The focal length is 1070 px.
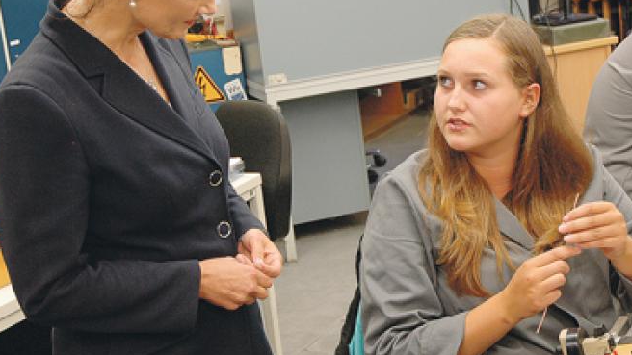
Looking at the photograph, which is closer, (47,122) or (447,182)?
(47,122)

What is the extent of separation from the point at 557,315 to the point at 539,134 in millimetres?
323

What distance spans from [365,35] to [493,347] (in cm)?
303

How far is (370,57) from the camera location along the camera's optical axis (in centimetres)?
467

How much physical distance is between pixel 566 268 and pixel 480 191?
0.25m

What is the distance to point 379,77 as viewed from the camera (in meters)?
4.69

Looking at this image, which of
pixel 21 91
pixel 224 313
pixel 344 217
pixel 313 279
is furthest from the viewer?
pixel 344 217

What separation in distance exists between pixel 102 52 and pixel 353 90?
3.31m

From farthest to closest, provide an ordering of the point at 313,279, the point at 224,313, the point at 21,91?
the point at 313,279 > the point at 224,313 > the point at 21,91

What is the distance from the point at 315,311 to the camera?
404 centimetres

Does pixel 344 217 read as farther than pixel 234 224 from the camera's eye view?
Yes

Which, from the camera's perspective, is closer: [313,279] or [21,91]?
[21,91]

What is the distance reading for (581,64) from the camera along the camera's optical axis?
498cm

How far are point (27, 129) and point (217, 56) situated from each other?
3353 millimetres

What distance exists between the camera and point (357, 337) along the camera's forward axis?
1.85 meters

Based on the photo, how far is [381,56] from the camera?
15.4 ft

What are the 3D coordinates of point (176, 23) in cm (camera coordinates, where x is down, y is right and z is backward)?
(-23, -21, -159)

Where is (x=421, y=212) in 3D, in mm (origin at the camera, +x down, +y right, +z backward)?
(58, 177, -1785)

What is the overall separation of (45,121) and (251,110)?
62.0 inches

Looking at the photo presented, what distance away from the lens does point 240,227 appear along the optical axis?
1.84 meters

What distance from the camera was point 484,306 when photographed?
1673mm

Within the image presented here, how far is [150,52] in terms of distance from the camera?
5.73ft

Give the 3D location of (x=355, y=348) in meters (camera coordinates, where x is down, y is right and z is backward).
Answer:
(0.30, 0.07, -1.86)
